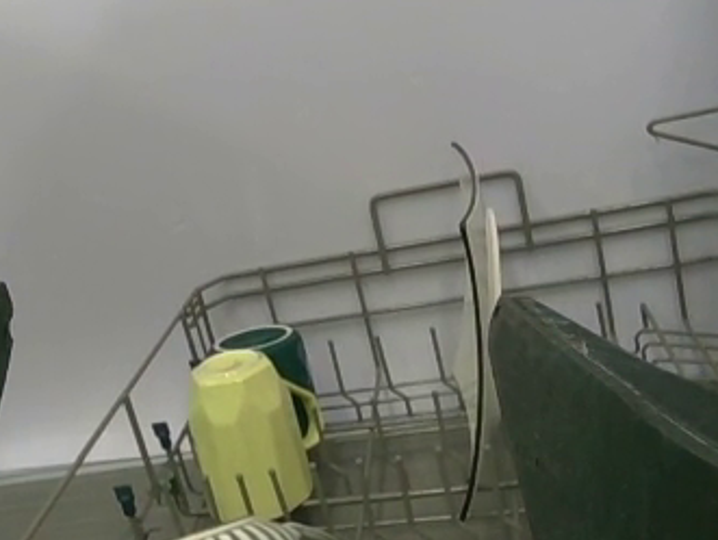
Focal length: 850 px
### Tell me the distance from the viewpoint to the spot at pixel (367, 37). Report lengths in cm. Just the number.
71.1

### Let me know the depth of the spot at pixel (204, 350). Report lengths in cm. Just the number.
81.6

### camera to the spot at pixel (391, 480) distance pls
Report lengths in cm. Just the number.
71.7

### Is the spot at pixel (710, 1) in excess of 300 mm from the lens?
yes

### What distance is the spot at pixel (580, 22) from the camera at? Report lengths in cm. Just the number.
70.1

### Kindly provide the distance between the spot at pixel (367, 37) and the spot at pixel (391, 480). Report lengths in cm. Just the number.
36.8

